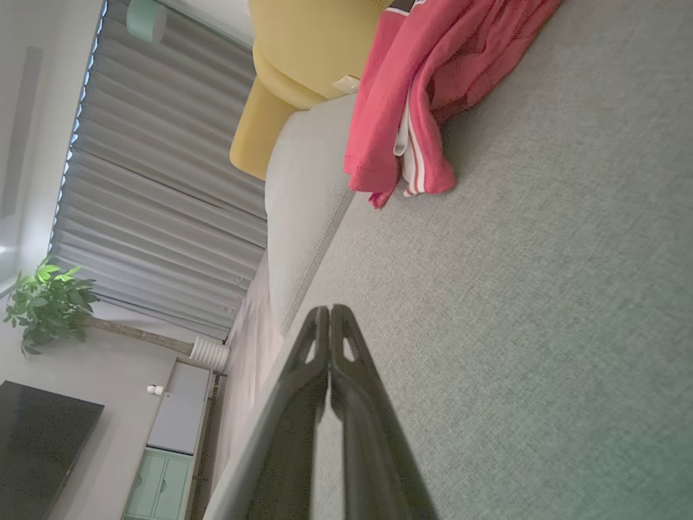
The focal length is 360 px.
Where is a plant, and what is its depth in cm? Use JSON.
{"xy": [48, 303], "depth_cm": 305.1}
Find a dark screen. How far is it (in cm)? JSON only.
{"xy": [1, 448], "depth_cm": 210.9}
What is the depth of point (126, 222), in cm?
369.8
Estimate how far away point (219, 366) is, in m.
3.568
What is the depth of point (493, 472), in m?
0.149
